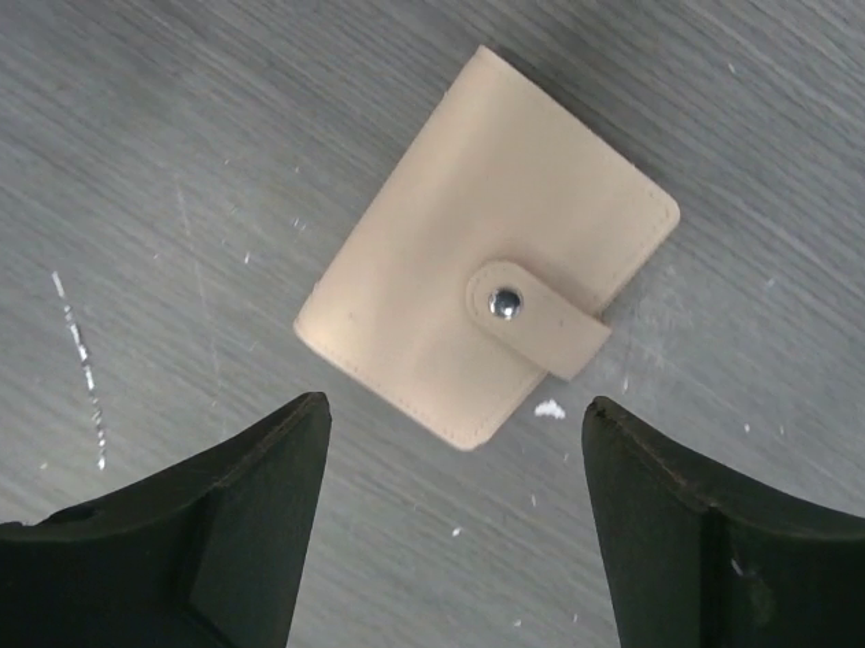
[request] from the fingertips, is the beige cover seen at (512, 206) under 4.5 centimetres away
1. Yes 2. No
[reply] 2
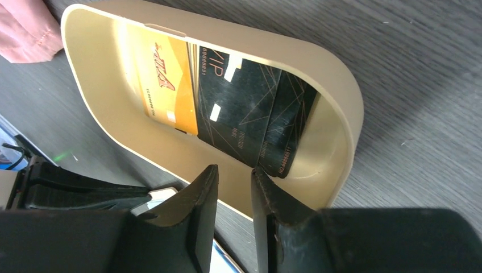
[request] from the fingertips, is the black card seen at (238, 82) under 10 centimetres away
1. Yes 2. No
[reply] 1
